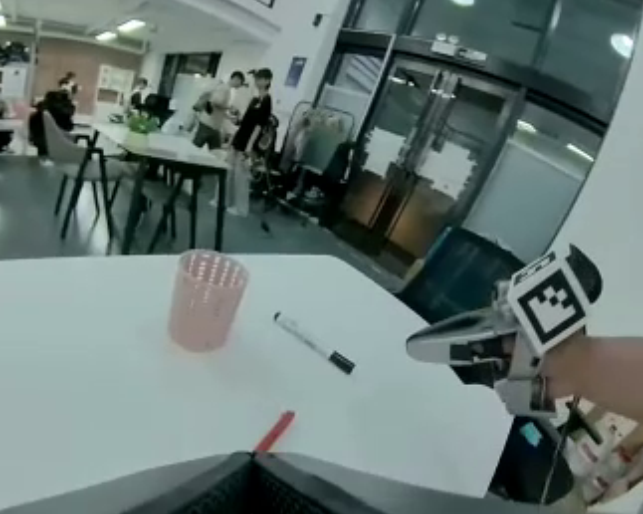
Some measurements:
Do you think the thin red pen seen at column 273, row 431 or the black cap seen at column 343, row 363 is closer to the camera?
the thin red pen

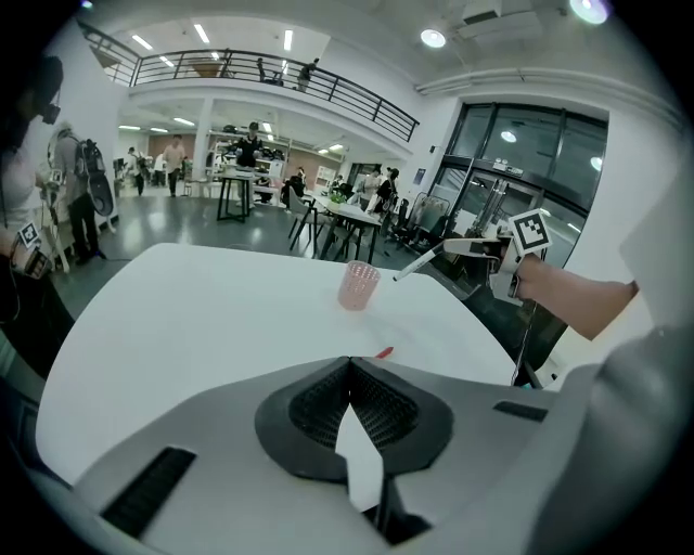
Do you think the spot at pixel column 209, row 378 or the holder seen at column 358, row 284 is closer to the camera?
the spot at pixel column 209, row 378

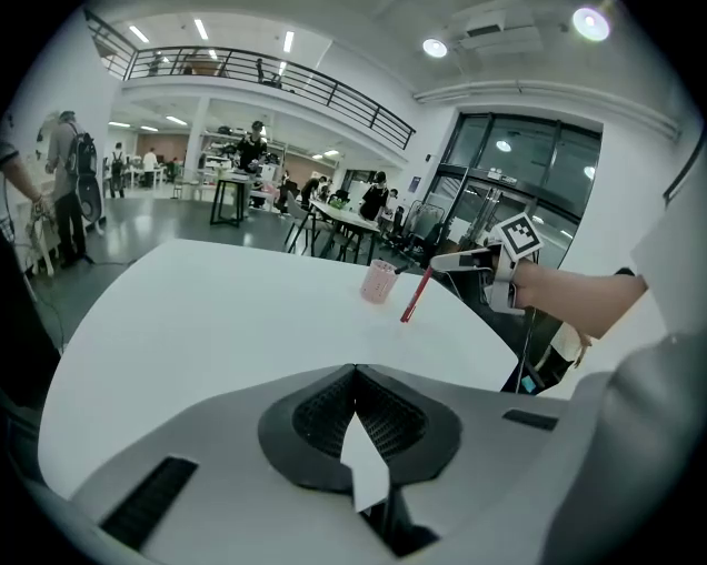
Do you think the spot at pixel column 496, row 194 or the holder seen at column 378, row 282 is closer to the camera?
the holder seen at column 378, row 282

